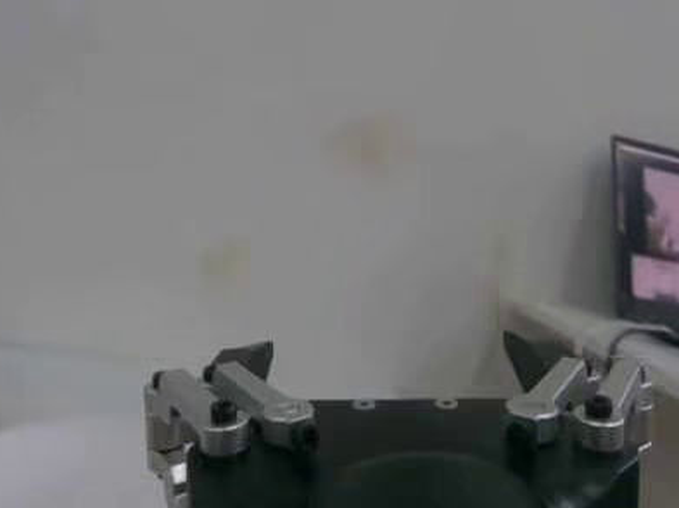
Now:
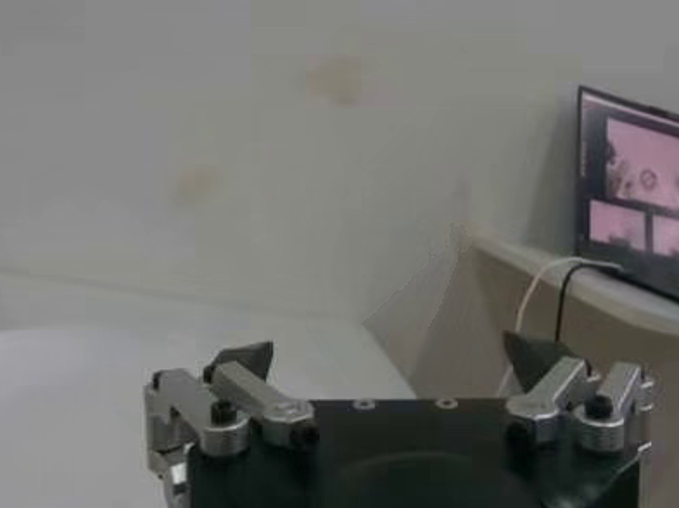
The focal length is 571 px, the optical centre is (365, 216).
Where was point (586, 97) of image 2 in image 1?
[621, 147]
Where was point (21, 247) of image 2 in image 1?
[46, 323]
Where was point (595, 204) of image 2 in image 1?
[637, 260]
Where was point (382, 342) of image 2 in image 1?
hidden
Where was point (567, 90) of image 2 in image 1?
[601, 142]
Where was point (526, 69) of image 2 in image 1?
[555, 122]
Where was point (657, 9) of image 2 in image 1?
out of view
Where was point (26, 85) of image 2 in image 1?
[52, 161]
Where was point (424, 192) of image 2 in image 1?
[455, 252]
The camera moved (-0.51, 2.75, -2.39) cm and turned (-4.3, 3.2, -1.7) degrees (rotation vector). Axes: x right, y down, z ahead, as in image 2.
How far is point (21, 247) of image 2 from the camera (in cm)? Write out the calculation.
Match in image 1: (46, 323)
Lens distortion: small
Corrected for the turn = (46, 323) rotated by (4.3, -3.2, 1.7) degrees = (4, 272)
Shift in y = 272 - 247 = 25 px
Pixels from centre = 272 - 216 = 56 px
Depth = (focal length × move down - pixels from centre × move ahead) / shift = (571 × 2.75 - 56 × (-2.39)) / 25 = (1570.25 - (-133.84)) / 25 = 1704.09 / 25 = 68.2 cm
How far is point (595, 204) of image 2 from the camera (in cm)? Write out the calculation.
Match in image 1: (637, 260)
Lens distortion: small
Corrected for the turn = (637, 260) rotated by (4.3, -3.2, 1.7) degrees = (597, 224)
Shift in y = 224 - 204 = 20 px
Pixels from centre = 224 - 216 = 8 px
Depth = (focal length × move down - pixels from centre × move ahead) / shift = (571 × 2.75 - 8 × (-2.39)) / 20 = (1570.25 - (-19.12)) / 20 = 1589.37 / 20 = 79.5 cm
